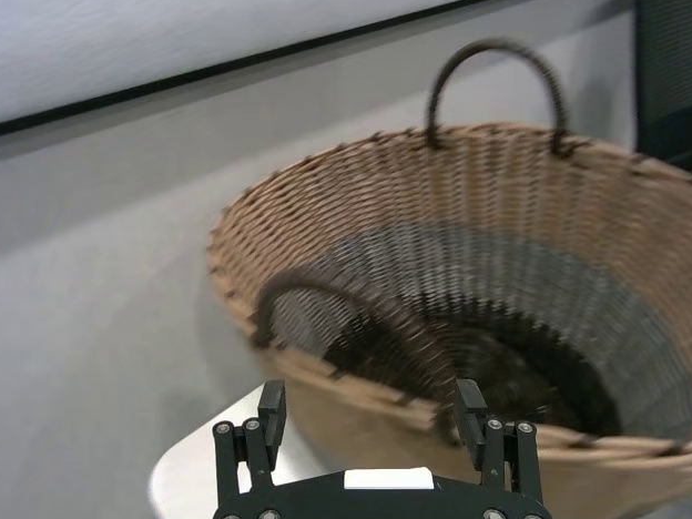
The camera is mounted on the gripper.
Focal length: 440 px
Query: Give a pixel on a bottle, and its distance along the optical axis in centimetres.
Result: This image doesn't seem to have a bottle in it.
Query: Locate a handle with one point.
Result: column 315, row 281
